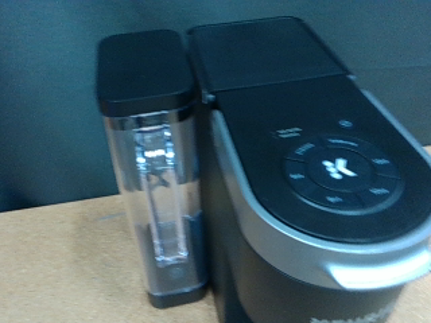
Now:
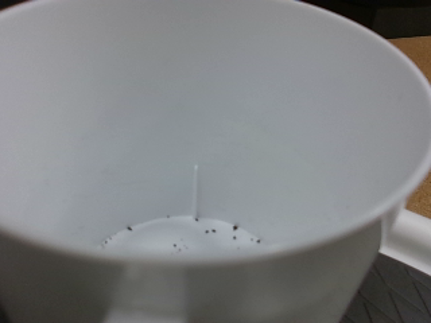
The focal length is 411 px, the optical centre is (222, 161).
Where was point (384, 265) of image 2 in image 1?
out of view
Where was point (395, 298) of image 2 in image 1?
out of view
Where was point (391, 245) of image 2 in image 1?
out of view
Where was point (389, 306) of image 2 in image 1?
out of view
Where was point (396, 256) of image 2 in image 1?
out of view
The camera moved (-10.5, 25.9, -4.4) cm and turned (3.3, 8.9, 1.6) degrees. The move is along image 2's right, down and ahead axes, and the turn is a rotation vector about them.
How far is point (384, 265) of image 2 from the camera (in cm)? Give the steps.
Same point in image 1: out of view, so can't triangulate
Depth ≈ 14.0 cm
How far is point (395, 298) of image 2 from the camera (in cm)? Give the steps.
Same point in image 1: out of view, so can't triangulate
Depth ≈ 13.1 cm
